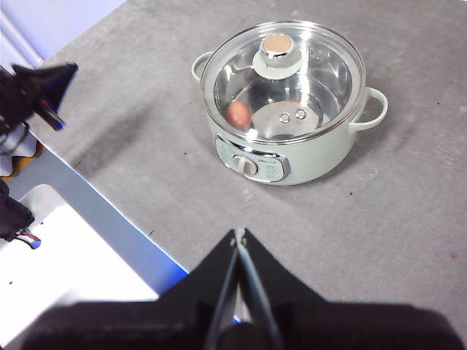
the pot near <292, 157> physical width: 24.7 centimeters
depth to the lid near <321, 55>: 51.8 centimeters
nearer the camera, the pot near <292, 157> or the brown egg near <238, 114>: the pot
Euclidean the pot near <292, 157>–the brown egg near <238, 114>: 16.3 centimeters
